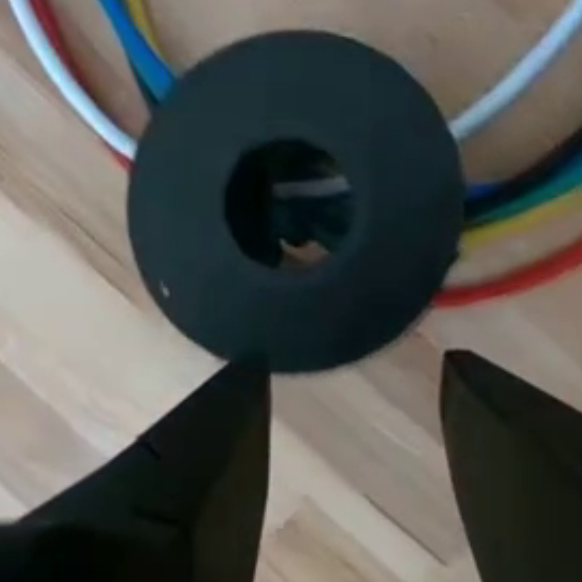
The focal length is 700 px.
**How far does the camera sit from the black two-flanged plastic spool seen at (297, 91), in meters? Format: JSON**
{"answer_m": 0.130}

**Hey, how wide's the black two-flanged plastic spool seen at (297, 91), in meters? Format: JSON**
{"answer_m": 0.064}

